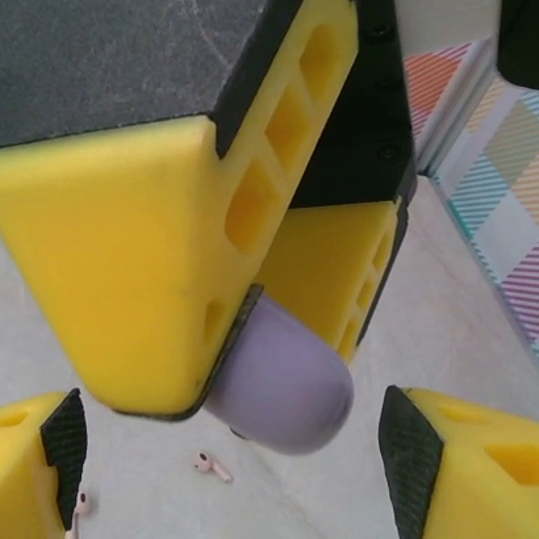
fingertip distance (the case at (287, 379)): 0.021 m.
